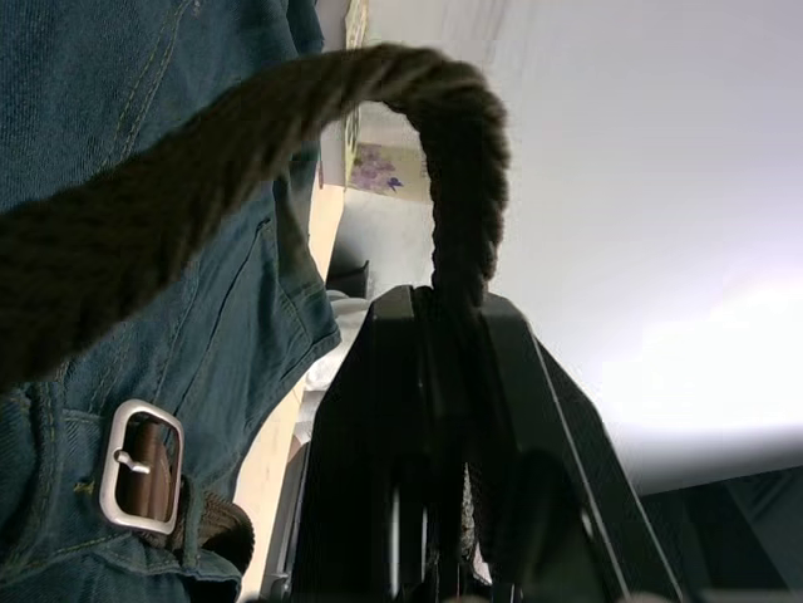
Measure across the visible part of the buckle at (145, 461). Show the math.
Actual span ~ 4.2 cm
Edges: (134, 527), (155, 406)
Span in the image = sqrt((155 - 134)**2 + (527 - 406)**2) = 123 px
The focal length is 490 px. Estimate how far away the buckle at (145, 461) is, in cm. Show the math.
Depth = focal length * actual span / span in the image = 490 * 4.2 / 123 = 16.7 cm
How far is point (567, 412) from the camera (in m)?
0.064
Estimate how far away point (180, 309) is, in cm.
19.9
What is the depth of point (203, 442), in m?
0.254
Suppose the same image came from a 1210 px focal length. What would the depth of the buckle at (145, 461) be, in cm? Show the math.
Depth = focal length * actual span / span in the image = 1210 * 4.2 / 123 = 41.3 cm
